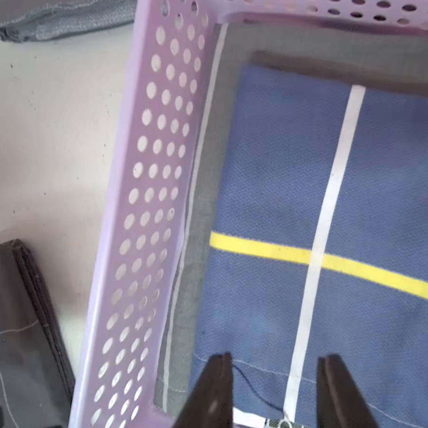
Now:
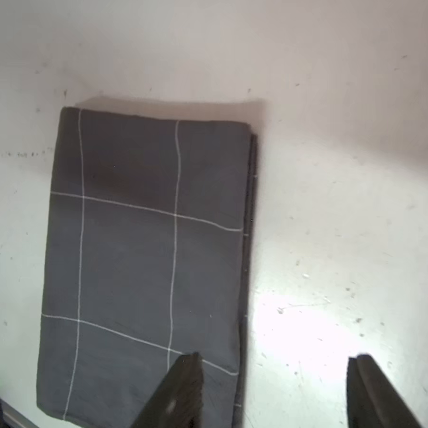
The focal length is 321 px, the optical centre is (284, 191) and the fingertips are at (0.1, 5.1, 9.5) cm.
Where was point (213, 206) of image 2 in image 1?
[8, 317]
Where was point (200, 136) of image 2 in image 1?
out of view
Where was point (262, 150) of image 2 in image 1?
[35, 255]
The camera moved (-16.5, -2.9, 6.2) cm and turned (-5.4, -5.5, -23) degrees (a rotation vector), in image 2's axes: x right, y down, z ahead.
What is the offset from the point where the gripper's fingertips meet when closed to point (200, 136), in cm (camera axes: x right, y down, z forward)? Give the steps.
Same point in image 1: out of view, so can't triangulate
Depth by eye ≈ 23.5 cm
Right of the camera ≈ -6.2 cm
Down from the camera ≈ -3.8 cm
From the fingertips = (right, down, depth) - fingertips = (-6.2, -3.8, 23.5) - (0.1, 5.1, 9.5) = (-6.3, -8.9, 14.0) cm
Between the fingers? no
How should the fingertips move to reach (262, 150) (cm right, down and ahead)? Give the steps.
Same point in image 1: (35, 255)
Lens distortion: small
Corrected for the turn = (35, 255) rotated by (5.4, 5.5, 23) degrees = (81, 132)
Disparity in x = 81 - 262 = -181 px
Pixels from centre = 81 - 284 = -203 px
Depth = (focal length × move right - pixels from centre × move ahead) / disparity = (321 × (-16.5) - (-203) × 6.2) / (-181) = (-5296.5 - (-1258.6)) / (-181) = -4037.9 / (-181) = 22.3 cm
Right of the camera ≈ -1.6 cm
Down from the camera ≈ -2.7 cm
From the fingertips = (right, down, depth) - fingertips = (-1.6, -2.7, 22.3) - (0.1, 5.1, 9.5) = (-1.7, -7.8, 12.8) cm
Between the fingers? no
